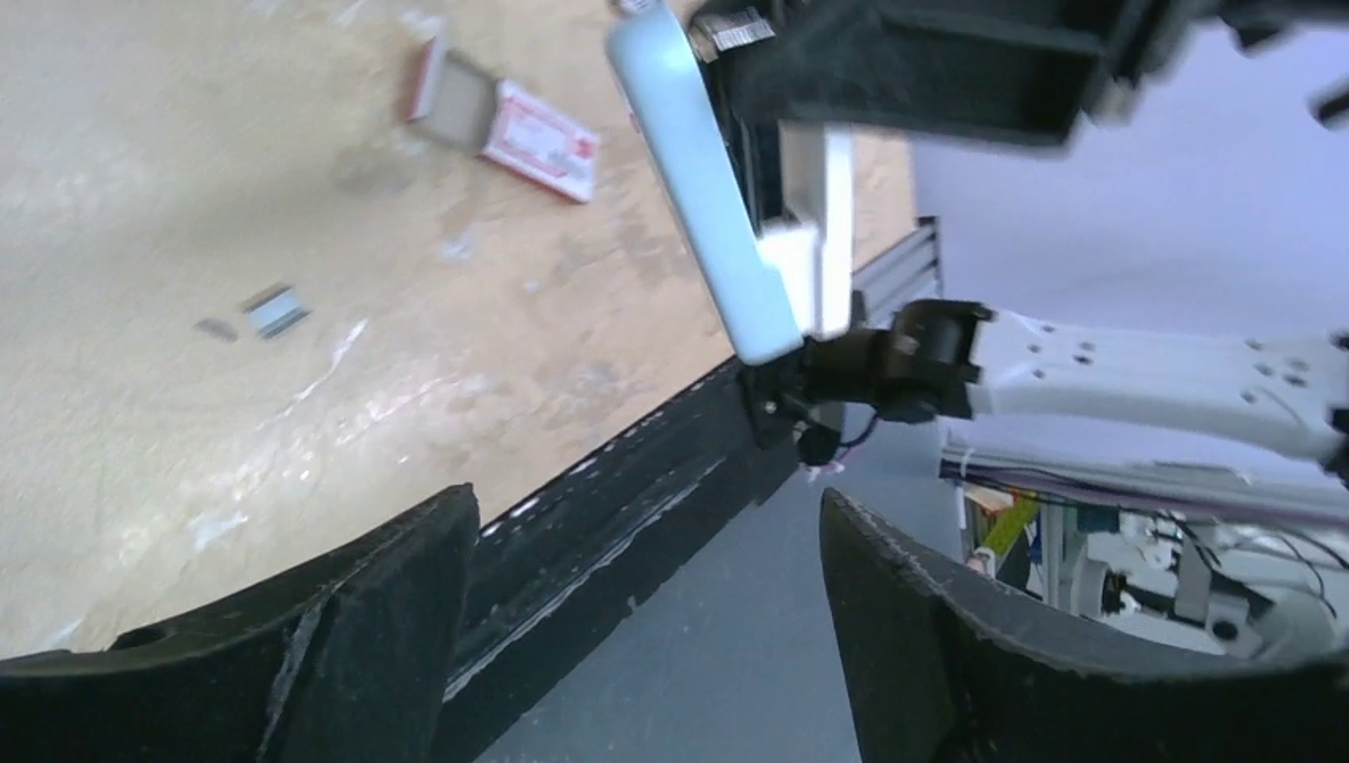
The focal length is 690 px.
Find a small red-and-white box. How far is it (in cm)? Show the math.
Location: (474, 110)
Endpoints: (419, 75), (593, 186)
Size in the image = √((593 − 419)² + (186 − 75)²) = 206 px
Physical size ≈ 10.5 cm
Distance = focal length × physical size / size in the image = 690 × 10.5 / 206 = 35.2 cm
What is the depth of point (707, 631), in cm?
51.1
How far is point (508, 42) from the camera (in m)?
0.349
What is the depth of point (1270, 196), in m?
0.585
